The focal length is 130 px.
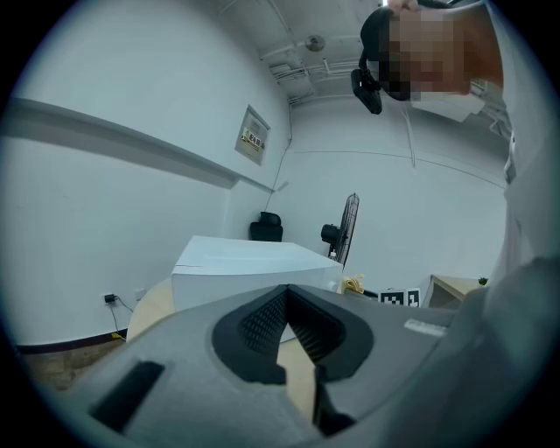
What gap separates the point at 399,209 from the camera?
1246 millimetres

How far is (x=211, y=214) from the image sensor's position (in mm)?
1174

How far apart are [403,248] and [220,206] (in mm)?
2087

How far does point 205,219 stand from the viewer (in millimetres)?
1125

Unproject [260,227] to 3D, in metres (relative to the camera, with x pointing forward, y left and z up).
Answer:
(1.551, 0.279, -0.081)

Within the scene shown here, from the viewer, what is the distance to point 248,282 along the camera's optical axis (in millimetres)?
241

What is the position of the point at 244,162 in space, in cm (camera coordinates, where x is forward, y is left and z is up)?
(125.4, 40.0, 60.2)

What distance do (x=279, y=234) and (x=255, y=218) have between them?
408mm

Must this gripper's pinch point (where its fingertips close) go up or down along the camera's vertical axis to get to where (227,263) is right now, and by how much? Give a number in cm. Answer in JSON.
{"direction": "down", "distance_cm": 4.0}

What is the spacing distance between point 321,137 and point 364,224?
1.33m

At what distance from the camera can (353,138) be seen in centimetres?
148.6

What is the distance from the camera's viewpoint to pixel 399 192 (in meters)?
1.25

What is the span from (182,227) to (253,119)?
134.0 cm

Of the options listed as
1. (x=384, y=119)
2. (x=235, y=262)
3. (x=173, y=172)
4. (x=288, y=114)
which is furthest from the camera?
(x=288, y=114)

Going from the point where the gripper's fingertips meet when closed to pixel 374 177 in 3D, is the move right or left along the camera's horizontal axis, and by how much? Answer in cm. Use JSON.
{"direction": "right", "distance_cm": 110.1}

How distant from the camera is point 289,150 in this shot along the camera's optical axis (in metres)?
1.87

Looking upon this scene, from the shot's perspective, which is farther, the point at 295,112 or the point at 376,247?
the point at 295,112

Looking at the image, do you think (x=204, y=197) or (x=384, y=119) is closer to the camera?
(x=204, y=197)

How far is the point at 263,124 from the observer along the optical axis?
4.643 ft

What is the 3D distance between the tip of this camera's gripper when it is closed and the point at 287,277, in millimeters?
193

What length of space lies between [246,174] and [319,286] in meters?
1.27

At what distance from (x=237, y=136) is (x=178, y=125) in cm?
56.2

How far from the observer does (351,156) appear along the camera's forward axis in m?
1.51

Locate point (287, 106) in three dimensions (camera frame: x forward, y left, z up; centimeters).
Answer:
(170.5, -5.8, 182.6)

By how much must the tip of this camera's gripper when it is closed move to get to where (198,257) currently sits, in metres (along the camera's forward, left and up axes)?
(0.147, 0.197, -0.028)

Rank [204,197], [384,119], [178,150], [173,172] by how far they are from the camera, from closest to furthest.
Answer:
[178,150] < [173,172] < [204,197] < [384,119]

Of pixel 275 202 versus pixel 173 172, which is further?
pixel 275 202
